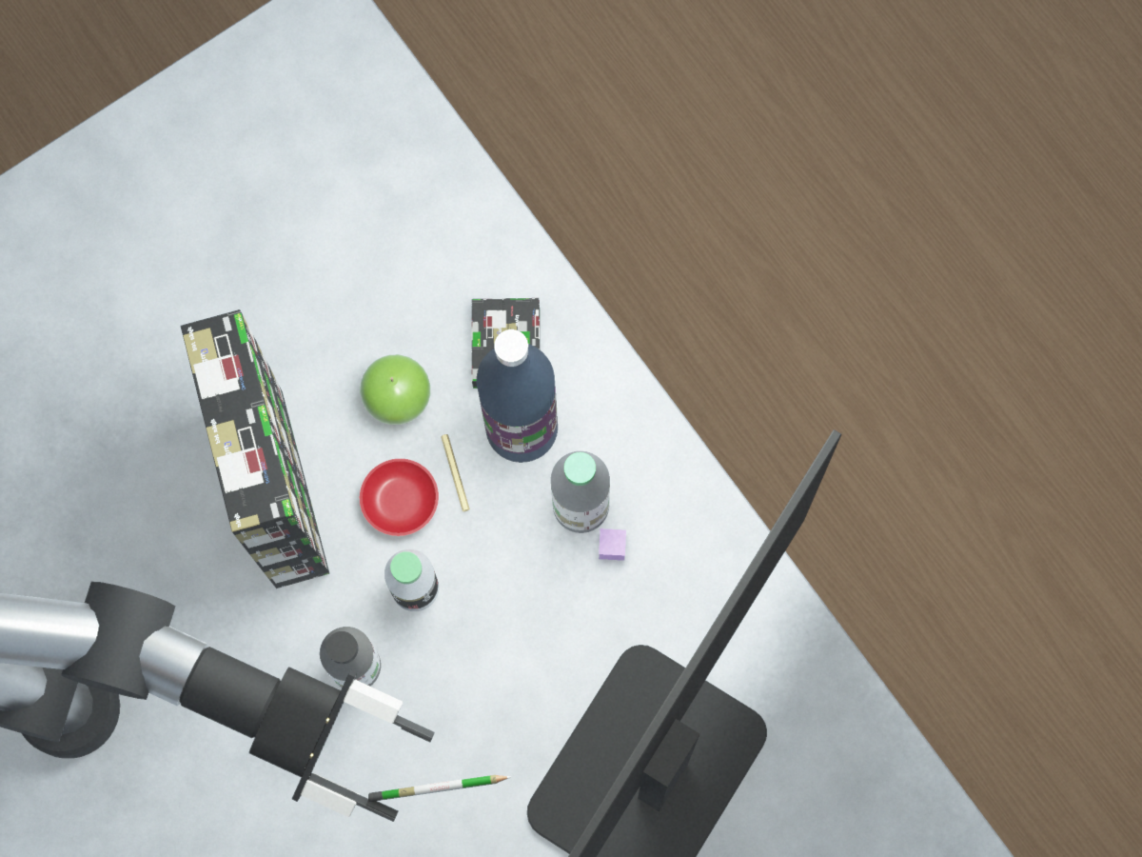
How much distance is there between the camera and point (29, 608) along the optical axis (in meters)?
1.868

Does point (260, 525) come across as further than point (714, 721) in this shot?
No

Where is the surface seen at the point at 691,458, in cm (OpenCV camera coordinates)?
(12.5, 3.1, 231.5)

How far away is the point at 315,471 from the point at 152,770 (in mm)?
346

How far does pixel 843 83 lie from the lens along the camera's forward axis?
3275 millimetres

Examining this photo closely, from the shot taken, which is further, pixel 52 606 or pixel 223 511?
pixel 223 511

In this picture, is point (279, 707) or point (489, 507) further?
point (489, 507)

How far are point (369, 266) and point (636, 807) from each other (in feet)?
2.088

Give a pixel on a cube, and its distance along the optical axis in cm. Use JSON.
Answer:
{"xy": [612, 544], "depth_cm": 226.6}

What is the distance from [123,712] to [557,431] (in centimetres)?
52.8

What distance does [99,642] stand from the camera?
1.879 metres

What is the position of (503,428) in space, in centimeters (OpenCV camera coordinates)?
(-6.6, 0.0, 218.8)

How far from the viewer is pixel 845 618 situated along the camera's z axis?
3.078 metres

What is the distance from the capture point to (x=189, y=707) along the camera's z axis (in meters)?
1.902

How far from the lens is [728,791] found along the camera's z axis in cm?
221.9

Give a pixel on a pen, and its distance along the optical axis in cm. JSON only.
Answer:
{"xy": [436, 787], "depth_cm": 191.4}

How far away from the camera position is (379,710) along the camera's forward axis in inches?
74.72

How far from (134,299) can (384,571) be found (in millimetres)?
426

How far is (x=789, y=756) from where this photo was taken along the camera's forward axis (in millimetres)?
2237
